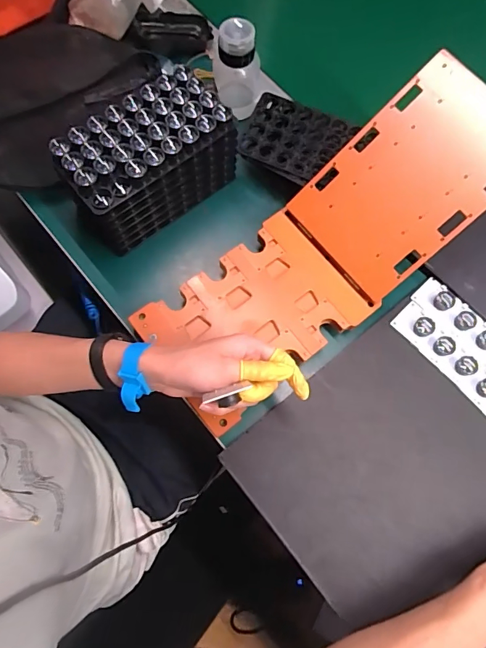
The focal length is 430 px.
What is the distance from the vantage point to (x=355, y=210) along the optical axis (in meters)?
0.499

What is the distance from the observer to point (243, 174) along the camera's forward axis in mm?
581

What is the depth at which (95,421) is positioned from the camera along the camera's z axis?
2.023 feet

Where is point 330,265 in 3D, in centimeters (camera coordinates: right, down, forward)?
(10.5, -7.0, 52.0)

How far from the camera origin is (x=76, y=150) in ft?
1.504

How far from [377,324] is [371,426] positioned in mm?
125

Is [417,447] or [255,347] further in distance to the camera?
[417,447]

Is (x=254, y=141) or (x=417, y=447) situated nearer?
(x=417, y=447)

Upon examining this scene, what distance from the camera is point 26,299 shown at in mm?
712

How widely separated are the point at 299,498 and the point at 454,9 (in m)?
0.872

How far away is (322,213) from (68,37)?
0.431 metres

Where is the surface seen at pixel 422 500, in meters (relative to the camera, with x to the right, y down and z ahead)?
(0.194, 0.191, 0.467)

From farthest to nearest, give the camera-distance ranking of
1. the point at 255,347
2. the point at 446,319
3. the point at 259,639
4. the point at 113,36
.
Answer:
the point at 259,639 → the point at 113,36 → the point at 446,319 → the point at 255,347

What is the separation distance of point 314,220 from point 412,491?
0.325m

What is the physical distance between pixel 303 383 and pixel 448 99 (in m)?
0.343

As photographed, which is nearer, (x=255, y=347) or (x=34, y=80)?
(x=255, y=347)

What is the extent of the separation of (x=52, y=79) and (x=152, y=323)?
372 mm

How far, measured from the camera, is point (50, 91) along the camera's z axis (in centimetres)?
57.3

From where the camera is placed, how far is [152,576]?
0.906m

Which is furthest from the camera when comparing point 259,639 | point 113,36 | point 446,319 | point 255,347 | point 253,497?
point 259,639

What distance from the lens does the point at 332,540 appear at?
17.80 inches

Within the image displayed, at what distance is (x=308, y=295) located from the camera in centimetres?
51.4

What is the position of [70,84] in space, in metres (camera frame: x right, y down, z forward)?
(-0.234, -0.324, 0.584)
